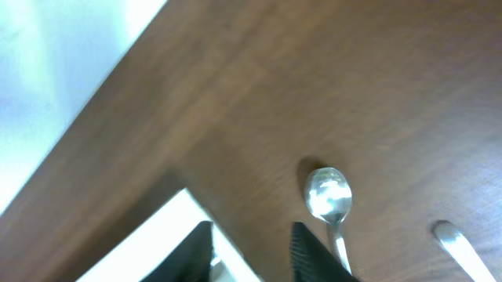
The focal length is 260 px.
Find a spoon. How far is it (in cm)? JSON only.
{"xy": [456, 244], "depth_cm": 24.2}
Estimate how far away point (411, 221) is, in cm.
25.1
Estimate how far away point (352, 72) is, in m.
0.250
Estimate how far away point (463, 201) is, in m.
0.237
